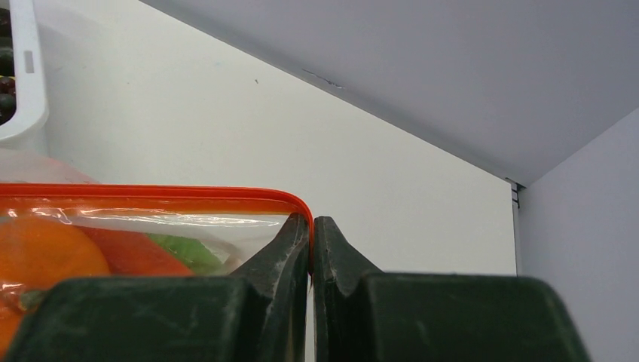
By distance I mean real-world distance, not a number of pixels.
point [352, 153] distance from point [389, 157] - 8 centimetres
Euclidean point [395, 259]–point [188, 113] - 42 centimetres
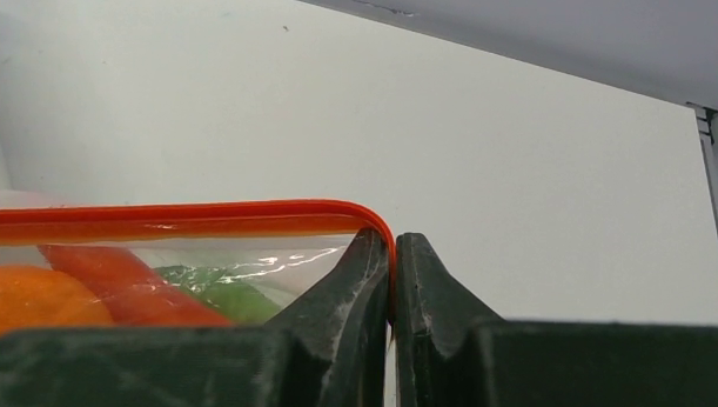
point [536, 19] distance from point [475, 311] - 69 centimetres
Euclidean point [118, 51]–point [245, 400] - 70 centimetres
